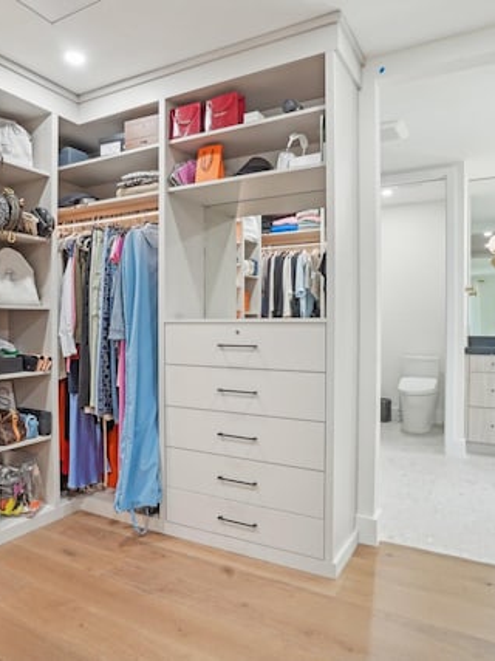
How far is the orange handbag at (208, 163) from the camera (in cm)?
242.5
